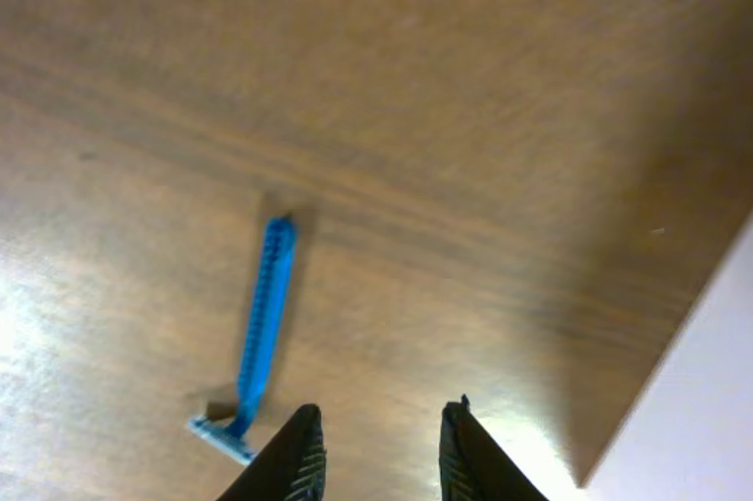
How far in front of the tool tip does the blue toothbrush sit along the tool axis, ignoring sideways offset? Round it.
For the fingertips to be even with the blue toothbrush, the arm must advance 11 centimetres.
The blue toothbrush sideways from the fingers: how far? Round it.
To line the gripper up with the blue toothbrush, it needs to move 5 centimetres left.
